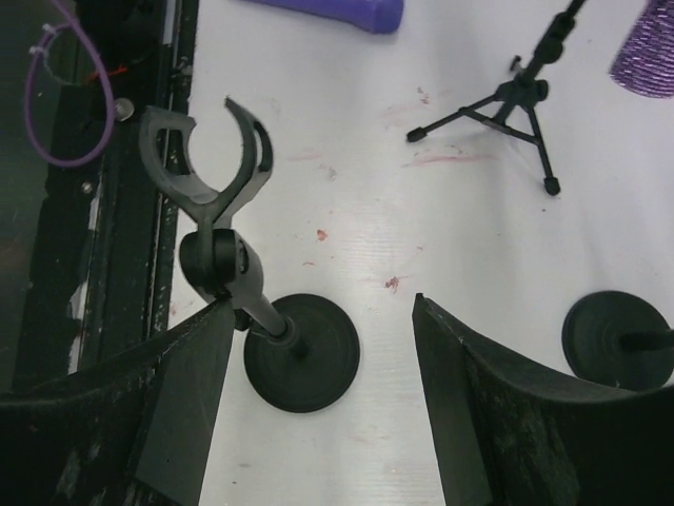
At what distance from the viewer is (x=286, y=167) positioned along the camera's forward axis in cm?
47.3

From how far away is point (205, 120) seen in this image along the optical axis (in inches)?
19.14

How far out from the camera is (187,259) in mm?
150

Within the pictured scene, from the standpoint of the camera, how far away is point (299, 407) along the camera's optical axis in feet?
1.305

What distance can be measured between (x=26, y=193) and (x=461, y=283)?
1.609 feet

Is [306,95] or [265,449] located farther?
[306,95]

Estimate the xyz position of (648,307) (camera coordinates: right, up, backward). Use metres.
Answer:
(0.319, -0.054, -0.423)

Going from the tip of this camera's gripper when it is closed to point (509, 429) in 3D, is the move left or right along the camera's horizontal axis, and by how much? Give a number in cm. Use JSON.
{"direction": "right", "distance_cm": 3.4}

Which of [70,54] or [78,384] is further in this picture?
[70,54]

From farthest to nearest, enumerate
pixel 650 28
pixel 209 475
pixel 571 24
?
pixel 209 475, pixel 571 24, pixel 650 28

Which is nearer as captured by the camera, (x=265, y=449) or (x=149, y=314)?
(x=265, y=449)

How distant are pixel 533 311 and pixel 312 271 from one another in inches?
9.36

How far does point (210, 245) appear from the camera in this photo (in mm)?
147

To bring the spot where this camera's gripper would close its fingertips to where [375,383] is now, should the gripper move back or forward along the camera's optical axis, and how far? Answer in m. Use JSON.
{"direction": "forward", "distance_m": 0.264}

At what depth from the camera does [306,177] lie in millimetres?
470

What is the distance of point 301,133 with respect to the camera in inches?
19.07

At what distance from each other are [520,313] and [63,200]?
0.513m

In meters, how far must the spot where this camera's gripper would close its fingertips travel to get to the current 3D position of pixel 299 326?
0.275

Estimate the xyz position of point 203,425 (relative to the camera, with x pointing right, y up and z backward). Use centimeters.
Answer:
(-3.8, -4.8, -11.6)

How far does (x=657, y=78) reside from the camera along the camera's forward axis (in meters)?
0.212

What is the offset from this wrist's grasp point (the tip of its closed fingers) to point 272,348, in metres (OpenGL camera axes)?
(-0.061, -0.073, -0.262)

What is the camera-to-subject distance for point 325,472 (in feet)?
1.282

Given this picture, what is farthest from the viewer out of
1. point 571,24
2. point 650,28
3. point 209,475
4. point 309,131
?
point 309,131

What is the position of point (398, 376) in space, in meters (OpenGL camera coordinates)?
(0.059, -0.122, -0.415)

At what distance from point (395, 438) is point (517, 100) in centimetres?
35.7
